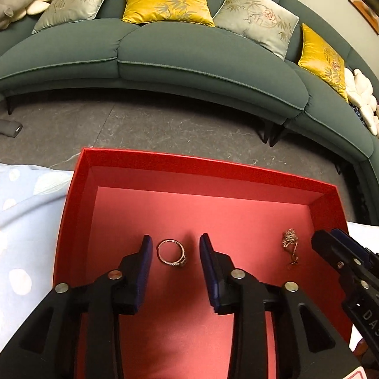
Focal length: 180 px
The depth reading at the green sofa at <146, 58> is 43.3 cm.
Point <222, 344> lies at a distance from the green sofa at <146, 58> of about 63.6 cm.
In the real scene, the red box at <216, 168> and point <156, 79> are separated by 52.2 cm, point to point.
